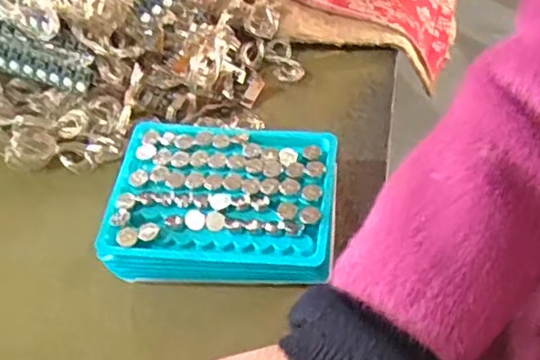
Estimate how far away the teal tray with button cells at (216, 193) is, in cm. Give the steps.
Endpoints: (104, 210), (335, 208)
Actual span ~ 14.8 cm
Span in the image = sqrt((335 - 104)**2 + (210 - 208)**2) = 231 px
Focal length ~ 630 px
Depth = focal length * actual span / span in the image = 630 * 14.8 / 231 = 40.4 cm
